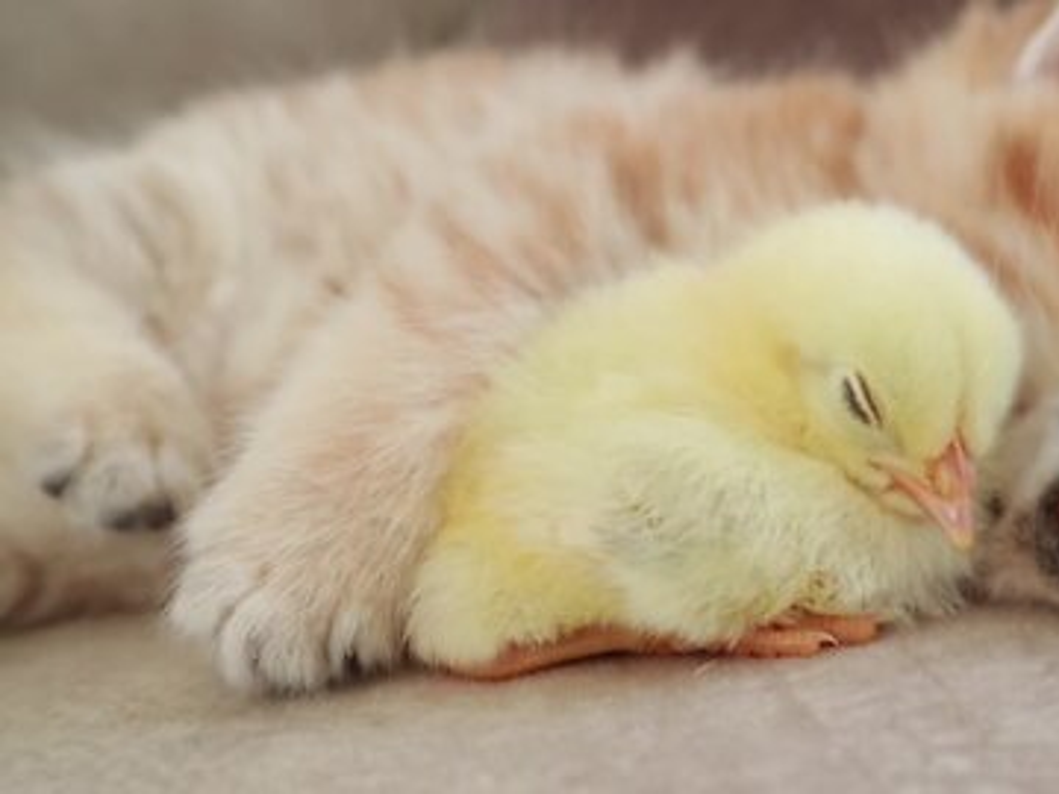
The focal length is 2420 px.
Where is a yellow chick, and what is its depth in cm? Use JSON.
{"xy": [728, 457], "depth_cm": 24.8}
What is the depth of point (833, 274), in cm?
25.6
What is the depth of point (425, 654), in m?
0.260
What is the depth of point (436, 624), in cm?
25.7
